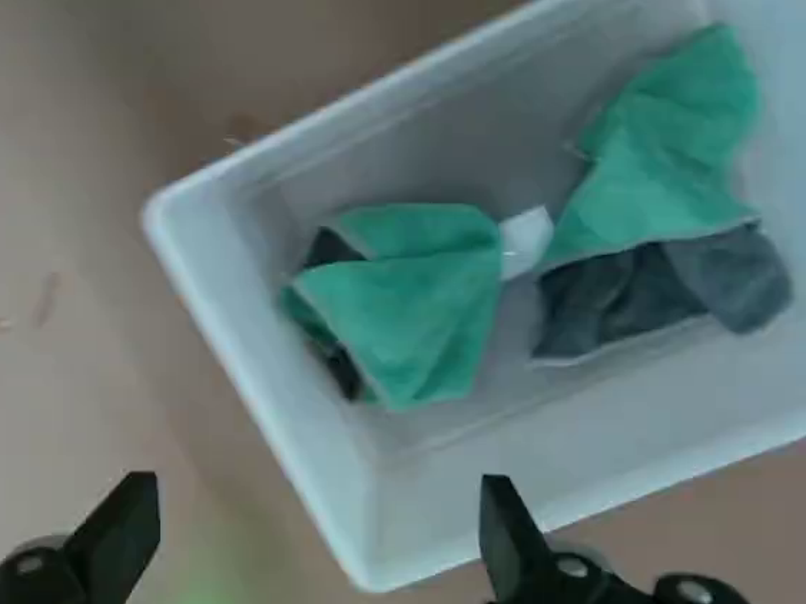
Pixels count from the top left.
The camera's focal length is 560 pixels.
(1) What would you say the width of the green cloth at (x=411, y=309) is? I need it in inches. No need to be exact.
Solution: 5
